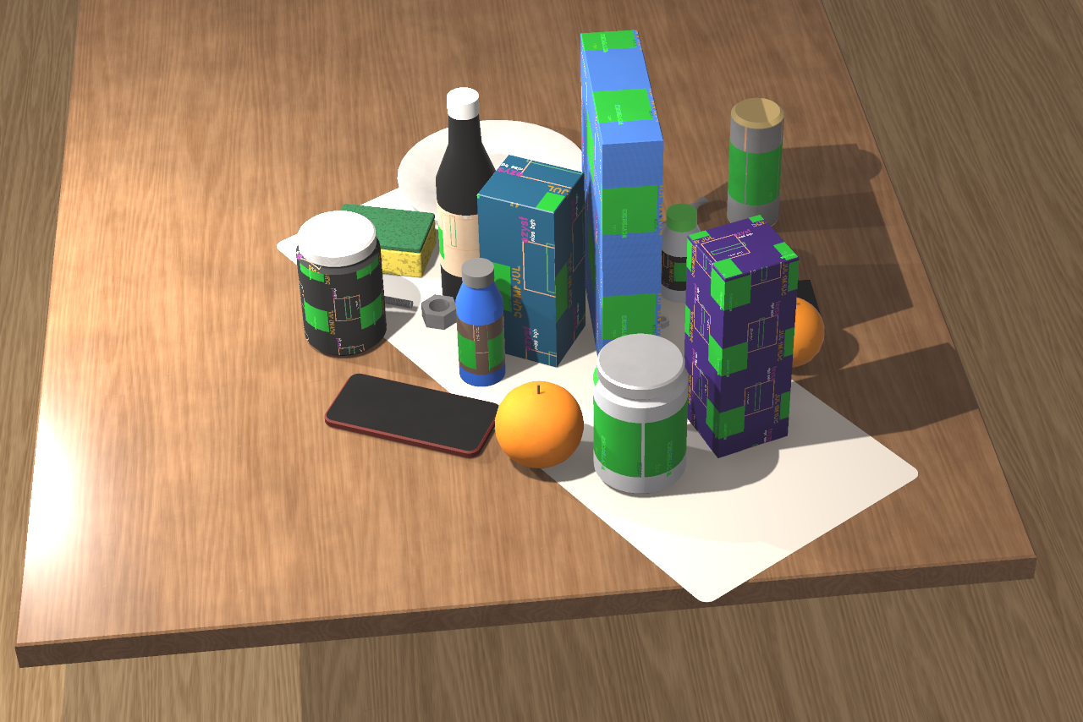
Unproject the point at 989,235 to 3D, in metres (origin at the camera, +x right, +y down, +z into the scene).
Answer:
(0.711, -0.199, 3.658)

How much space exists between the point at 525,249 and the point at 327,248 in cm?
18.6

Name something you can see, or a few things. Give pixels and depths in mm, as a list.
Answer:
- jar (341, 283): 2163 mm
- box (621, 187): 2033 mm

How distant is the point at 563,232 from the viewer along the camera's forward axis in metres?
2.126

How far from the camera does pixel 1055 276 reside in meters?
3.572

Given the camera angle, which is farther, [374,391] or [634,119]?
[374,391]

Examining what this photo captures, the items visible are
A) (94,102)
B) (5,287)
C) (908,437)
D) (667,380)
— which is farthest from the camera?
(5,287)

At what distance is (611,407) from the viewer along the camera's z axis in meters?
2.006

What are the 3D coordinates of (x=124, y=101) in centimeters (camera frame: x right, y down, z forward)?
(-46.7, -29.2, 258.4)

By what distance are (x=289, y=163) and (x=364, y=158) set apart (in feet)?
0.263

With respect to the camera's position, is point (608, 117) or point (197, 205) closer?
point (608, 117)

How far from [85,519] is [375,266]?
14.24 inches

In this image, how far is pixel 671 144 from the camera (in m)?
2.497

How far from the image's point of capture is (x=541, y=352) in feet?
7.223

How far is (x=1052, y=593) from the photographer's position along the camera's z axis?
9.985 ft

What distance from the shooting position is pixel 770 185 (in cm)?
233.4

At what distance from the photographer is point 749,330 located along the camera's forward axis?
201.9 cm

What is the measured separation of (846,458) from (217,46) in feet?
3.216
